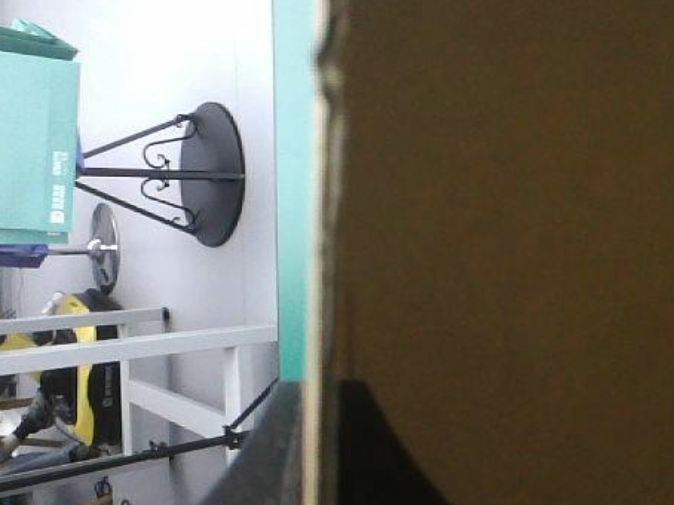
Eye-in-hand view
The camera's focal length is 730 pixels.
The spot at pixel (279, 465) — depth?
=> 0.089 metres or so.
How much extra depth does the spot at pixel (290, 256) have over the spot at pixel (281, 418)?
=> Close to 0.442 metres.
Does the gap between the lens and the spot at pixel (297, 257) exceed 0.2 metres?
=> Yes
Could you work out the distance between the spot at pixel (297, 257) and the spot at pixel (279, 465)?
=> They're about 0.448 metres apart.
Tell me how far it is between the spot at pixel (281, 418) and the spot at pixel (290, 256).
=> 0.443 metres
